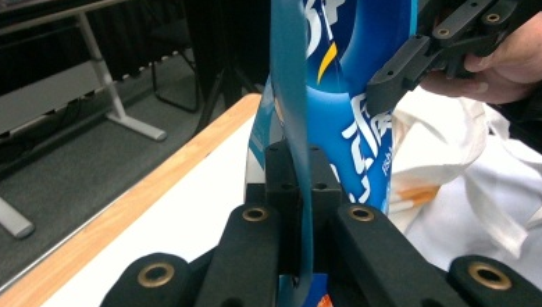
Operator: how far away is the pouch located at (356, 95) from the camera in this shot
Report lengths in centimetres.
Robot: 15.4 centimeters
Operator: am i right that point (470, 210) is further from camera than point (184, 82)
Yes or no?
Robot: no
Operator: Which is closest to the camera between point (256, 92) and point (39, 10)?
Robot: point (39, 10)
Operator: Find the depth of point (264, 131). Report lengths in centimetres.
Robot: 14.2 centimeters
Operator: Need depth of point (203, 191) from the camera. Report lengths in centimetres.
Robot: 47.5 centimeters
